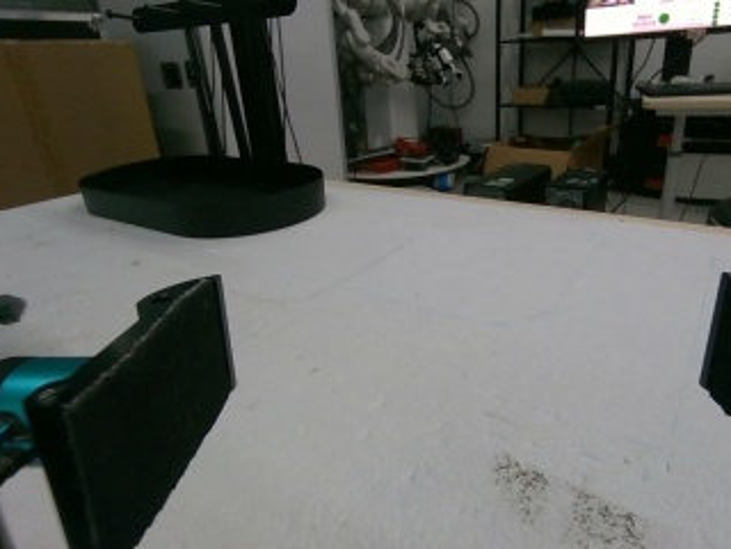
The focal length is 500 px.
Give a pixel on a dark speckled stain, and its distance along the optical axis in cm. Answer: (569, 495), 15.0 centimetres
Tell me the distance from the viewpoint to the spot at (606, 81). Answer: It's about 274.0 centimetres away.
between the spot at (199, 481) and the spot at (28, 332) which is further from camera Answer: That would be the spot at (28, 332).
